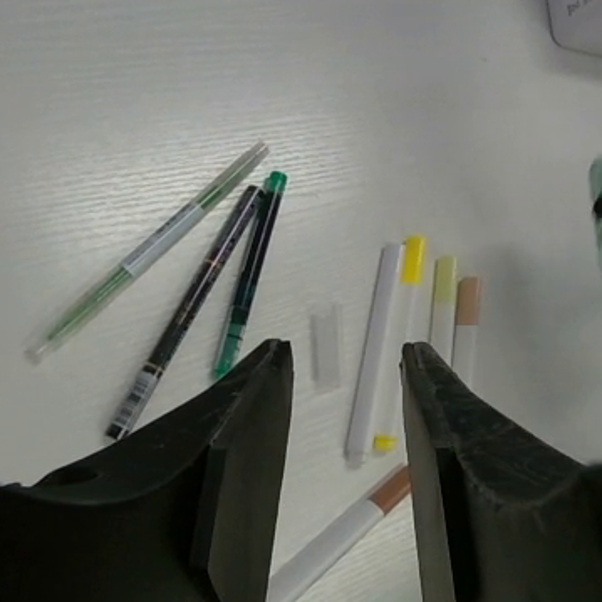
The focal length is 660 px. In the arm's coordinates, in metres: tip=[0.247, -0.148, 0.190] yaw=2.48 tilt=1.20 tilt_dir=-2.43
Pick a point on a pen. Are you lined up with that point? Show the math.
Pen: pixel (148, 379)
Spot straight below the gripper: (181, 408)
Gap right in the image ≈ -0.017 m
Gap up in the image ≈ 0.012 m
Image right, in the arm's axes = (cos(yaw), sin(yaw)) = (cos(2.48), sin(2.48)) = (-0.789, 0.614)
Image up, in the arm's axes = (-sin(yaw), cos(yaw)) = (-0.614, -0.789)
Move = gap right · image right + gap up · image up = -0.017 · (-0.789, 0.614) + 0.012 · (-0.614, -0.789) = (0.006, -0.020) m
Goal = tip + move = (0.247, -0.148) + (0.006, -0.020) = (0.253, -0.168) m
Length of the move = √(0.006² + (-0.020)²) = 0.021 m
Lined up (within 0.02 m)? 0.021 ≥ 0.02, so no
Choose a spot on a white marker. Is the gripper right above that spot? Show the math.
White marker: pixel (378, 351)
Spot straight below the gripper: (181, 408)
Gap right in the image ≈ 0.102 m
Gap up in the image ≈ 0.034 m
Image right, in the arm's axes = (cos(yaw), sin(yaw)) = (cos(2.48), sin(2.48)) = (-0.789, 0.614)
Image up, in the arm's axes = (-sin(yaw), cos(yaw)) = (-0.614, -0.789)
Move = gap right · image right + gap up · image up = 0.102 · (-0.789, 0.614) + 0.034 · (-0.614, -0.789) = (-0.101, 0.036) m
Goal = tip + move = (0.247, -0.148) + (-0.101, 0.036) = (0.146, -0.112) m
Length of the move = √((-0.101)² + 0.036²) = 0.107 m
Lined up (within 0.02 m)? 0.107 ≥ 0.02, so no
